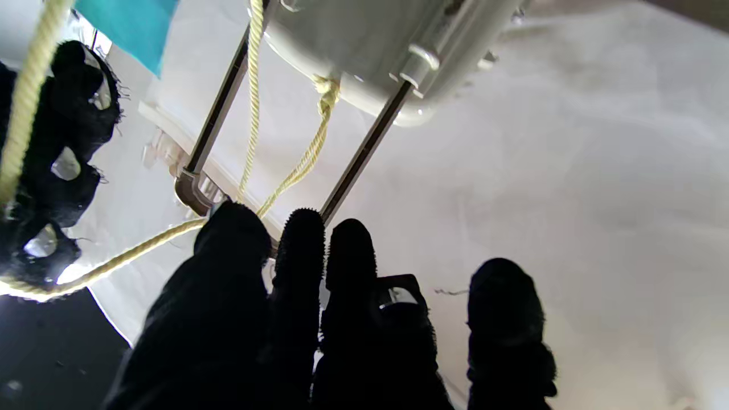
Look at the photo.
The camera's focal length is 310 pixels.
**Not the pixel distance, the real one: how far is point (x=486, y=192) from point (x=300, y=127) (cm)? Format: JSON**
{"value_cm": 34.3}

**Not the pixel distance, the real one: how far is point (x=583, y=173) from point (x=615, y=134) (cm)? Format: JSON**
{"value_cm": 5.5}

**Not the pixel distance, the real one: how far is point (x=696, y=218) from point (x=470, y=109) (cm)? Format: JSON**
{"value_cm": 28.1}

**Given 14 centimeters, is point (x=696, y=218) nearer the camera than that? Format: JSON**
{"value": false}

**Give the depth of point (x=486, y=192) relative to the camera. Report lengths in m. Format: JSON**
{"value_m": 0.427}

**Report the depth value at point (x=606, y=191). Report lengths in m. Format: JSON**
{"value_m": 0.368}

